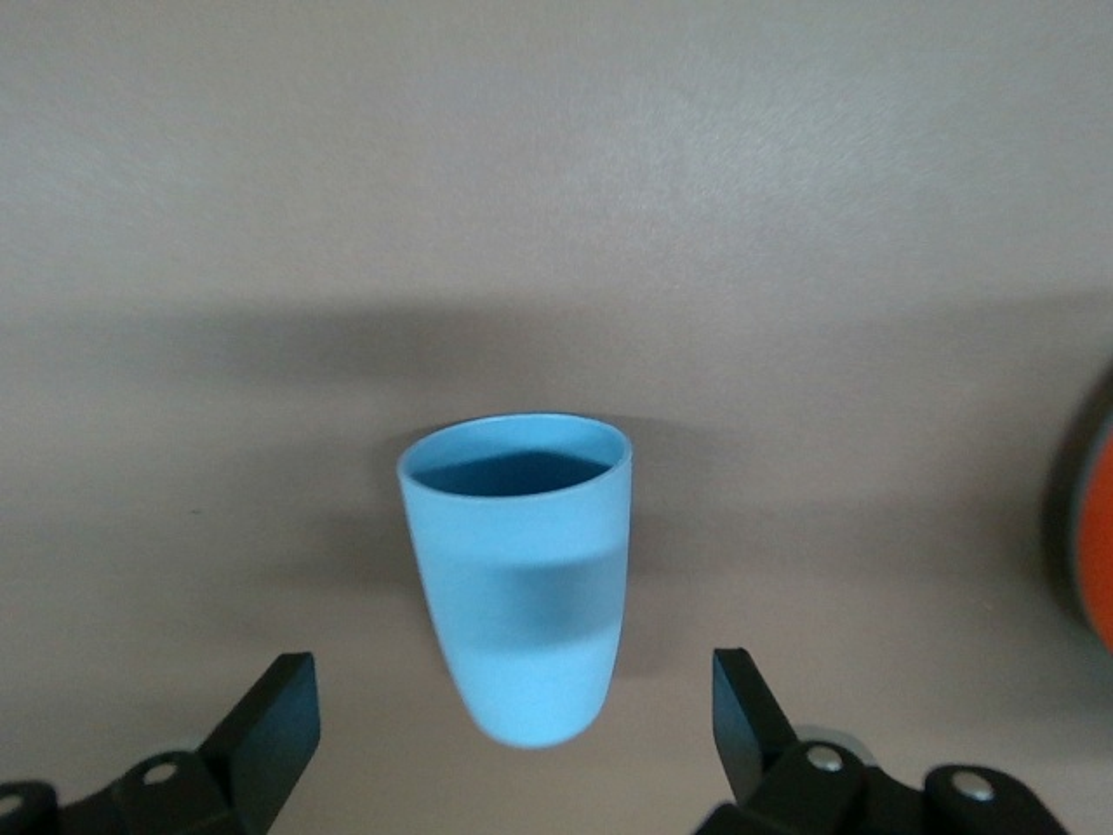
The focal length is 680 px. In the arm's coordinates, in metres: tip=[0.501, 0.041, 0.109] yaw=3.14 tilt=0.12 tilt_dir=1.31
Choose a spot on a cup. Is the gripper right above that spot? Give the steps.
Cup: pixel (531, 625)
Spot straight below the gripper: (530, 569)
Gap right in the picture ≈ 0.000 m
Gap up in the picture ≈ -0.021 m
Picture right, in the arm's axes = (cos(yaw), sin(yaw)) = (cos(3.14), sin(3.14)) = (-1.000, 0.002)
Picture up, in the arm's axes = (-sin(yaw), cos(yaw)) = (-0.002, -1.000)
Move = gap right × picture right + gap up × picture up = 0.000 × (-1.000, 0.002) + (-0.021) × (-0.002, -1.000) = (0.000, 0.021) m
Target = tip + move = (0.501, 0.041) + (0.000, 0.021) = (0.501, 0.062) m
Length of the move = √(0.000² + 0.021²) = 0.021 m
Lined up (within 0.02 m)? 0.021 ≥ 0.02, so no
